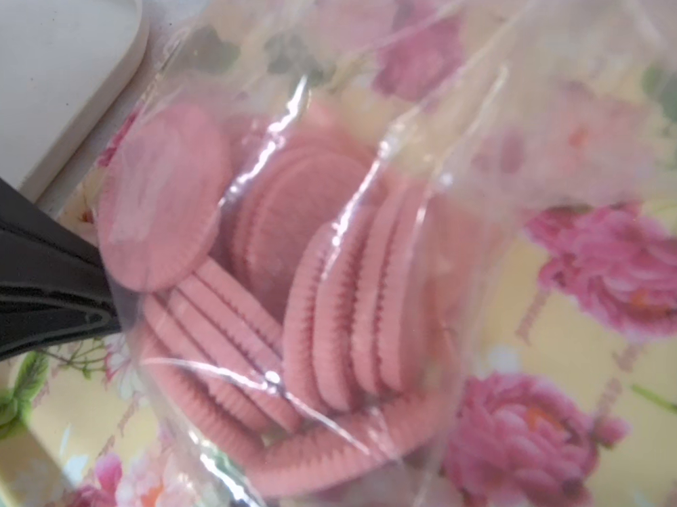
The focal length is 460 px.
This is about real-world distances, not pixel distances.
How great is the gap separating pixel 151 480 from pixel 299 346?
7.6 centimetres

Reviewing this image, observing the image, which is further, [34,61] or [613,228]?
[34,61]

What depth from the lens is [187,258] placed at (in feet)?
0.319

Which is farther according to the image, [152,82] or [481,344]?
[152,82]

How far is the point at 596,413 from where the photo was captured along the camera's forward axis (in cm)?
11.6

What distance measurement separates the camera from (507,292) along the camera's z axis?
0.128 m

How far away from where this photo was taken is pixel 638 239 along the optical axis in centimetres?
12.8

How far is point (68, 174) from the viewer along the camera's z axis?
0.184 m

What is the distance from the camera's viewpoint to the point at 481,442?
117 millimetres

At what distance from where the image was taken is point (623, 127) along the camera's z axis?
139mm

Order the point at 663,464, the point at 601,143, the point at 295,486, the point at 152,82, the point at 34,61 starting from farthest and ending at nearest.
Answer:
the point at 34,61, the point at 152,82, the point at 601,143, the point at 663,464, the point at 295,486

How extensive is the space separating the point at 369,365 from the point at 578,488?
5.8cm

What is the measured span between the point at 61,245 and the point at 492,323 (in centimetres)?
11.5

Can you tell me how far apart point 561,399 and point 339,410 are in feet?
0.195

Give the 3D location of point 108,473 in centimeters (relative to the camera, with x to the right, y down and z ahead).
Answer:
(-7.1, 6.4, 13.0)

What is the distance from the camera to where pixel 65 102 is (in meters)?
0.201

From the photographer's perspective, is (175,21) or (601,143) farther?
(175,21)

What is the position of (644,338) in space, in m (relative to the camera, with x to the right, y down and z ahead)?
(0.068, 0.018, 0.120)

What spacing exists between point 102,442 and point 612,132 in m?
0.171

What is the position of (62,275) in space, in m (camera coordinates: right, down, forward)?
(-0.072, 0.005, 0.108)

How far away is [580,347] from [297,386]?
0.073m

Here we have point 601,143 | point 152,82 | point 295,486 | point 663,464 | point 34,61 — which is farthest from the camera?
point 34,61

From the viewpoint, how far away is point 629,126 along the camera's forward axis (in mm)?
139
